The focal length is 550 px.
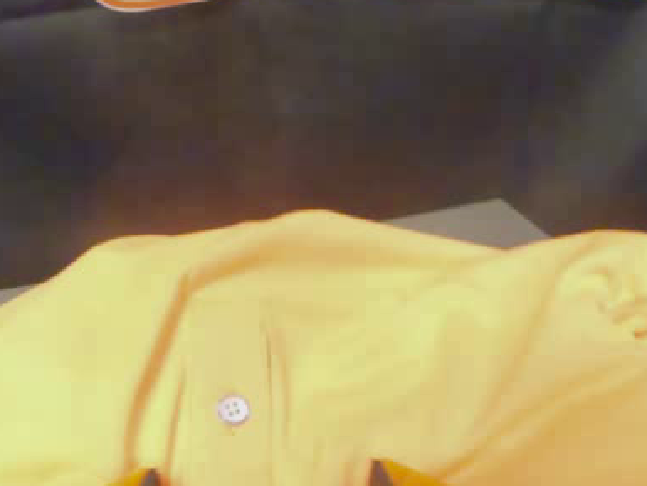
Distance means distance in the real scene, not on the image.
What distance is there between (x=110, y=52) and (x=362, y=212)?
297mm

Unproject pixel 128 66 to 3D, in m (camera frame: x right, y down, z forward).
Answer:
(-0.149, -0.159, 0.390)

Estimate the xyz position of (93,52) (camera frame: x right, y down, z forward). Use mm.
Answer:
(-174, -170, 375)

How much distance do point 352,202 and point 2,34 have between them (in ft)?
1.20

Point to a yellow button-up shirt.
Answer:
(358, 369)

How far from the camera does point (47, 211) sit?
0.46m

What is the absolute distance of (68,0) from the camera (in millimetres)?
340

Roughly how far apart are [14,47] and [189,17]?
0.14 meters

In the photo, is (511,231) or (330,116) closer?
(511,231)

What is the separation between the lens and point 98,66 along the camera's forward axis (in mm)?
383

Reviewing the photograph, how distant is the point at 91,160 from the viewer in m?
0.44

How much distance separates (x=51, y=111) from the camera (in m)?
0.40

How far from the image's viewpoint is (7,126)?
396mm

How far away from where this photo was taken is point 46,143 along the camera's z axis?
41.6 cm

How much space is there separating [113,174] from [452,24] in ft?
1.11

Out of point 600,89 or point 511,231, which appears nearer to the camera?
point 511,231

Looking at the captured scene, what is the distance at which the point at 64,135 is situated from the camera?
1.362 feet

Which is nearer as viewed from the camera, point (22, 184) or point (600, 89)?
point (22, 184)
